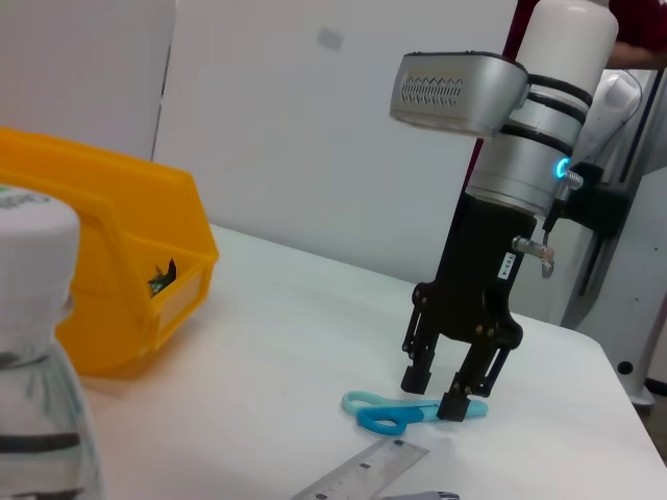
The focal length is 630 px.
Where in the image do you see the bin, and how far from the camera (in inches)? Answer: 103,272, 15 in
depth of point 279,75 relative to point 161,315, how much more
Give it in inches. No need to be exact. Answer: 15 in
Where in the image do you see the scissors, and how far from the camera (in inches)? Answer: 396,415, 17 in
